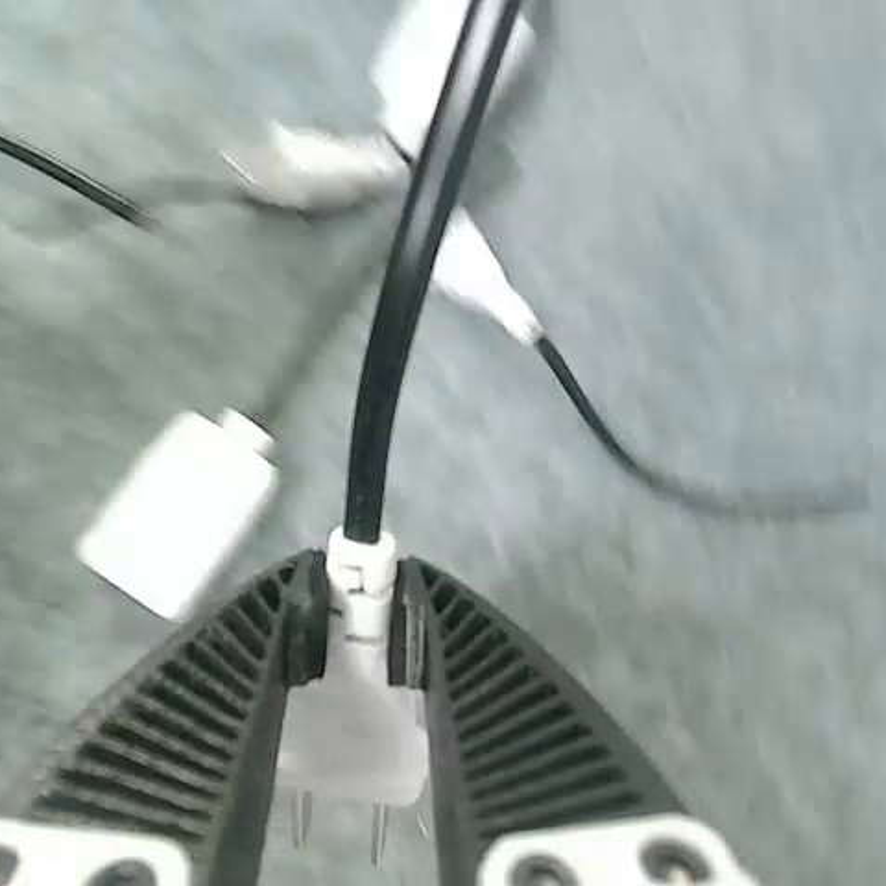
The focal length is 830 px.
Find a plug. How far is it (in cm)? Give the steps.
Pixel: (202, 484)
Endpoints: (124, 591), (248, 419)
Size in the image = sqrt((248 - 124)**2 + (591 - 419)**2) = 212 px
Physical size ~ 5.9 cm
Depth = focal length * physical size / size in the image = 830 * 5.9 / 212 = 23.1 cm
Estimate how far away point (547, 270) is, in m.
0.280
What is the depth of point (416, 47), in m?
0.289
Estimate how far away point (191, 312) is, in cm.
25.3
